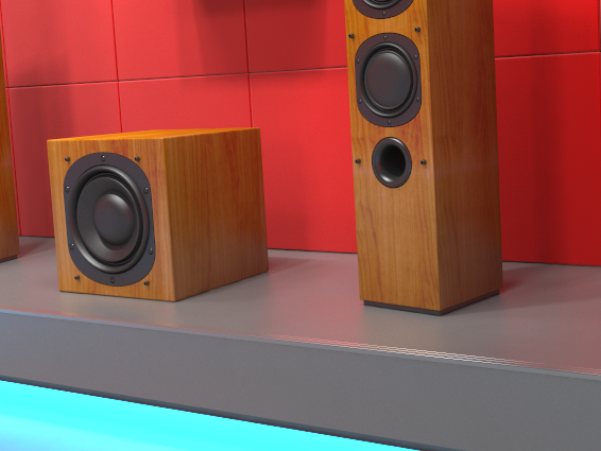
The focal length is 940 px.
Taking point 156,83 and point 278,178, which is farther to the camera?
point 156,83

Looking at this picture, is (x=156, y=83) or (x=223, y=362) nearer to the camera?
(x=223, y=362)

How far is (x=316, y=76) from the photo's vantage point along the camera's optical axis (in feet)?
8.26

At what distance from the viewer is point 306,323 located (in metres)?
1.83

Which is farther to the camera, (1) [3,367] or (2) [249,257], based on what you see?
(2) [249,257]

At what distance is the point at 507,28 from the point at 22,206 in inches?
71.4

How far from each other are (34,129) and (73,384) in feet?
4.45

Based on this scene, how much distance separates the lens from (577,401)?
1.42 metres

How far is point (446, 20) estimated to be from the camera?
5.79 feet

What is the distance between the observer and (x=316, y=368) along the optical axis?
5.51 ft

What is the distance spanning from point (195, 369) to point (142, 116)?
1.24 metres

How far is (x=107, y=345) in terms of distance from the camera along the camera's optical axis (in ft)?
6.45

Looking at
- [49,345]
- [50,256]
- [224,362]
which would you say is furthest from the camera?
[50,256]

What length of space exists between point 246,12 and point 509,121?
83 cm

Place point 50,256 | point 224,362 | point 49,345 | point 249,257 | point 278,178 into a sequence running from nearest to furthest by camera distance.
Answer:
point 224,362
point 49,345
point 249,257
point 278,178
point 50,256

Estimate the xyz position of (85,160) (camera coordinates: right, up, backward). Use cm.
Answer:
(-49, 15, -218)

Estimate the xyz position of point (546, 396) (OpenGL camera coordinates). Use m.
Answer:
(0.38, -0.26, -1.44)

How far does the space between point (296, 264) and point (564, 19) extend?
90 centimetres

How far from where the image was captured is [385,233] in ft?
6.13

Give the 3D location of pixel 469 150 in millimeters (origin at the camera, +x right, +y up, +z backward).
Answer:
(336, 149, -1846)

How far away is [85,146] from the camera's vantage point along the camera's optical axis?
7.12 ft

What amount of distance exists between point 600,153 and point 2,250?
5.49 ft

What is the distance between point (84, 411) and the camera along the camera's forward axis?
219 cm
